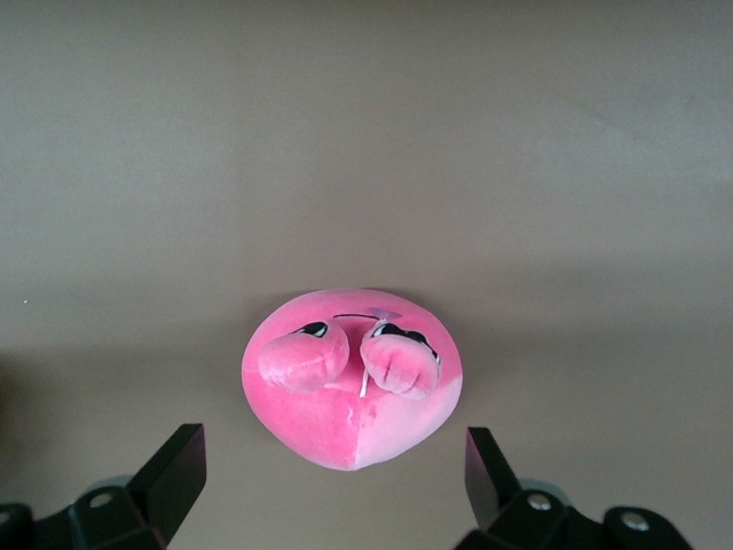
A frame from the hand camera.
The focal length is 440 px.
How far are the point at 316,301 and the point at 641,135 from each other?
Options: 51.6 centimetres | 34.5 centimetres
34.5 centimetres
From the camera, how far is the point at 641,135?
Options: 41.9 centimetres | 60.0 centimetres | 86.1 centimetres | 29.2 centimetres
41.9 centimetres
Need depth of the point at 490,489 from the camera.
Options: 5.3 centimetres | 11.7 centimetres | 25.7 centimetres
11.7 centimetres
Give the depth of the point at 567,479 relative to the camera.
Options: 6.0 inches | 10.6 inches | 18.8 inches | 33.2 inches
18.8 inches
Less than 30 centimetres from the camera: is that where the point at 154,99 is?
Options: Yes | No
No
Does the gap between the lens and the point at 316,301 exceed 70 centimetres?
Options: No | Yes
No
